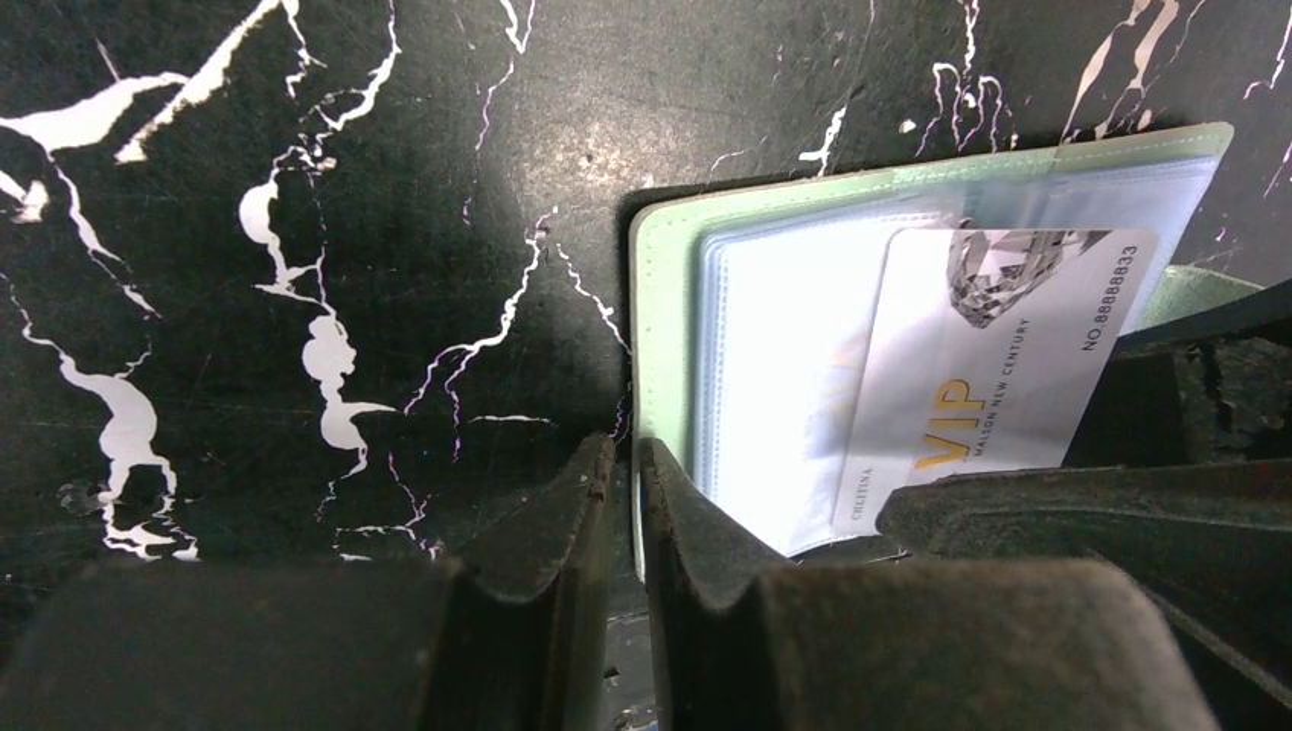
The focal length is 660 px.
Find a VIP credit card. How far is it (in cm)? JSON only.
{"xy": [1003, 311], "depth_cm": 14.1}
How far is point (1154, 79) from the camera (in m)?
0.152
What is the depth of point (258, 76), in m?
0.091
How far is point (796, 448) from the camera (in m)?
0.161
